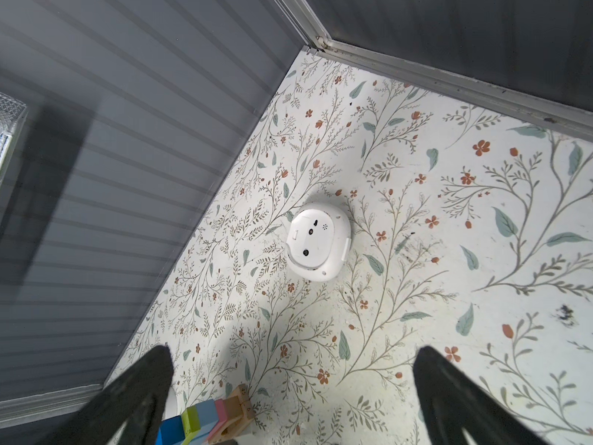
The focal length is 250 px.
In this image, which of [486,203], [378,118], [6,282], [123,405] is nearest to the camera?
[123,405]

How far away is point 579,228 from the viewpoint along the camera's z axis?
22.3cm

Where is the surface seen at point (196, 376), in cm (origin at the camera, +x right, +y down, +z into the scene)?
(-20.6, 29.7, 51.7)

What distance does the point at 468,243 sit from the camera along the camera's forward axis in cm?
27.2

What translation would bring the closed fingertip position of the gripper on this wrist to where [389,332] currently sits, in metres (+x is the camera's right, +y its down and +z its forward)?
(0.114, 0.075, 0.208)

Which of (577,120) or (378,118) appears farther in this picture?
(378,118)

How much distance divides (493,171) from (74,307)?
2.971ft

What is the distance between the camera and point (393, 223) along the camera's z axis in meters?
0.329

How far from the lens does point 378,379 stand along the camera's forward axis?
0.301 metres

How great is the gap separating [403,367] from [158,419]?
0.277m

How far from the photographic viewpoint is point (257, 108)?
1.954 ft

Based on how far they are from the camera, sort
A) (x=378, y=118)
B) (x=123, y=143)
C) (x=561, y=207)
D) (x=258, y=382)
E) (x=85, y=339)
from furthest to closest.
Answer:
(x=85, y=339)
(x=123, y=143)
(x=258, y=382)
(x=378, y=118)
(x=561, y=207)

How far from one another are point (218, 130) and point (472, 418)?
61.1 cm

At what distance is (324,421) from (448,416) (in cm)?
30.9

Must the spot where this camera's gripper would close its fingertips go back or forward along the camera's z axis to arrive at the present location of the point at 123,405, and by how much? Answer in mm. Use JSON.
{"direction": "back", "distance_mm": 28}

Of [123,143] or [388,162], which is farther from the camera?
[123,143]

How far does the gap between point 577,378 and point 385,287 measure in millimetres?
165

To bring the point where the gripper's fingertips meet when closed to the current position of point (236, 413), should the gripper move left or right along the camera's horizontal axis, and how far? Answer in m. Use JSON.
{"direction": "left", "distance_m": 0.091}

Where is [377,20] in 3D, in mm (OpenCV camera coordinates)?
(122, -287, 372)

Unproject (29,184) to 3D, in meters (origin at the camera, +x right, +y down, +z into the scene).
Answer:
(-0.490, -0.065, 0.449)

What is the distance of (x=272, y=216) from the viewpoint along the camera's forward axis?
479mm

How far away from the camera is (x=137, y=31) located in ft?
1.345

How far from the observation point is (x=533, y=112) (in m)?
0.280

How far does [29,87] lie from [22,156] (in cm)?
11.4

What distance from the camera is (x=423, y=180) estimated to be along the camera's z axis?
31.7 centimetres

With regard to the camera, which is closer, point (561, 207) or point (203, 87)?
point (561, 207)

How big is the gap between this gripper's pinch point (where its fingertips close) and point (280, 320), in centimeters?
33.4
